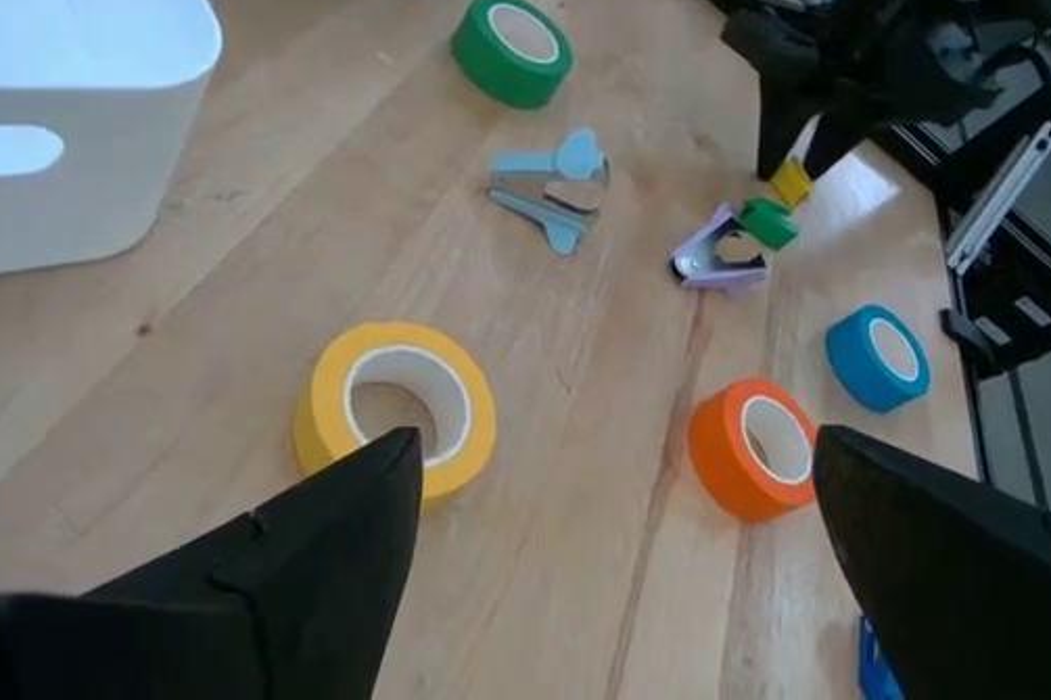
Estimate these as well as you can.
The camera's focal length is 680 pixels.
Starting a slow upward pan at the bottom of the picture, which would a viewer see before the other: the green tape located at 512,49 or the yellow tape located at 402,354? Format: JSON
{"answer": "the yellow tape"}
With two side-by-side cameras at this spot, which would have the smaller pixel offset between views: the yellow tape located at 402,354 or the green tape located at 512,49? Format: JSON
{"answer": "the green tape"}
